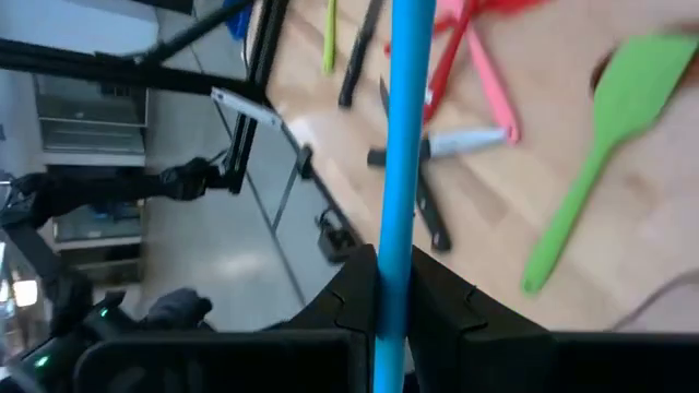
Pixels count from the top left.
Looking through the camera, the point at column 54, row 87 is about 4.63 m away.
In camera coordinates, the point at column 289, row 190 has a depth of 2.53 m.
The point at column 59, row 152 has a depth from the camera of 5.02 m.
